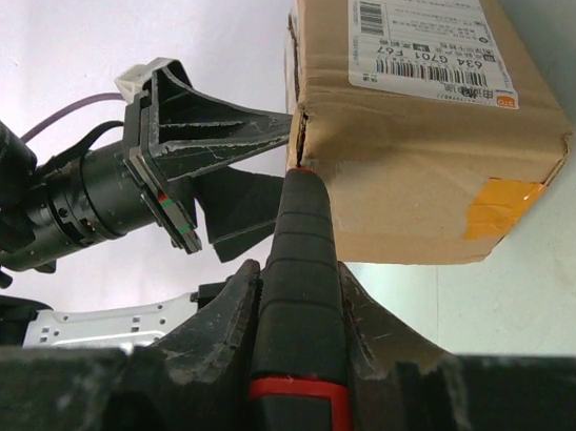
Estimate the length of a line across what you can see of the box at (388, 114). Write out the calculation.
Real size ≈ 11.7 cm
Endpoints: (293, 114), (563, 114)
Size in the image = 563 - 293 = 270 px
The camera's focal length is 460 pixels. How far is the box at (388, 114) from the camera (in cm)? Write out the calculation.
Distance = focal length * real size / size in the image = 460 * 11.7 / 270 = 19.9 cm
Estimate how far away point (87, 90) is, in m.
0.695
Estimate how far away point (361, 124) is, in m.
0.180
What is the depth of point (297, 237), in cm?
12.4
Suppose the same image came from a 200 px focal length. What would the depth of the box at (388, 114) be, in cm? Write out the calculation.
Distance = focal length * real size / size in the image = 200 * 11.7 / 270 = 8.7 cm
